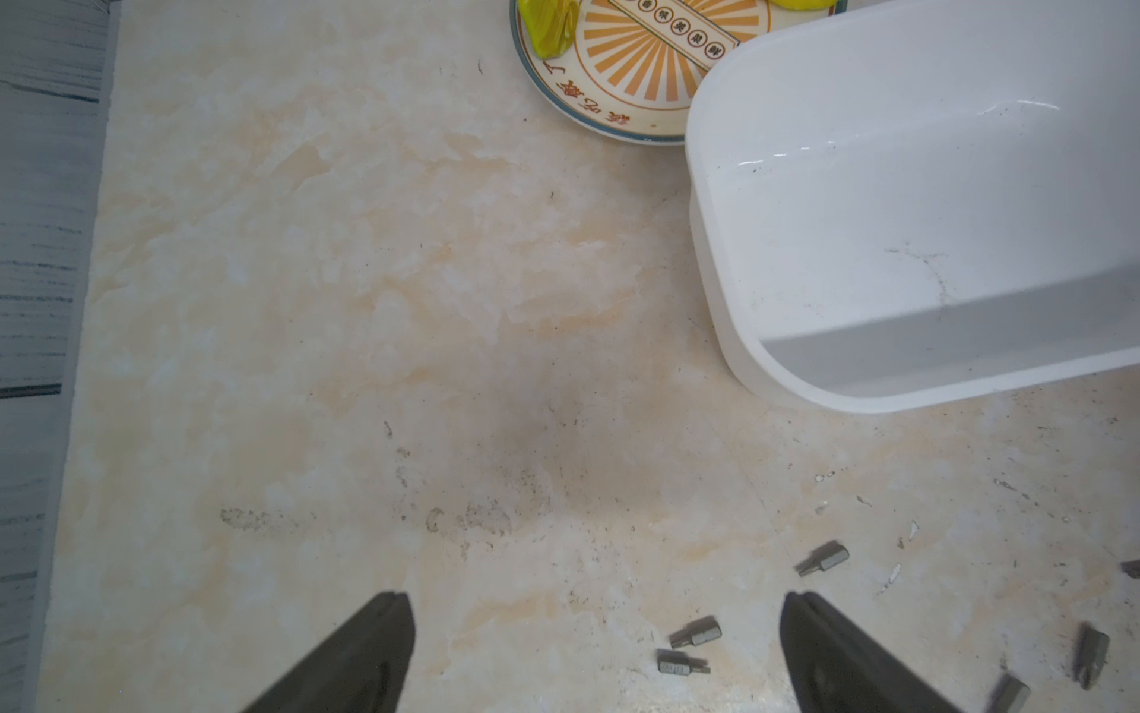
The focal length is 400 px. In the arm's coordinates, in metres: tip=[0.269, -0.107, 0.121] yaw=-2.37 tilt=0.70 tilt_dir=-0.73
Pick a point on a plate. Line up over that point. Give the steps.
Plate: at (623, 80)
Where the gripper would land: (594, 530)
Error right in the picture ≈ 0.023 m
Error up in the picture ≈ 0.249 m
Picture right, in the arm's axes = (cos(yaw), sin(yaw)) = (cos(-2.37), sin(-2.37)) = (-0.717, -0.697)
Picture up, in the arm's axes = (-sin(yaw), cos(yaw)) = (0.697, -0.717)
Move = error right × picture right + error up × picture up = 0.023 × (-0.717, -0.697) + 0.249 × (0.697, -0.717) = (0.157, -0.195) m
Target = tip + move = (0.269, -0.107) + (0.157, -0.195) = (0.426, -0.302) m
Length of the move = √(0.157² + (-0.195)²) = 0.250 m
Already lined up (within 0.02 m)? 0.250 ≥ 0.02, so no
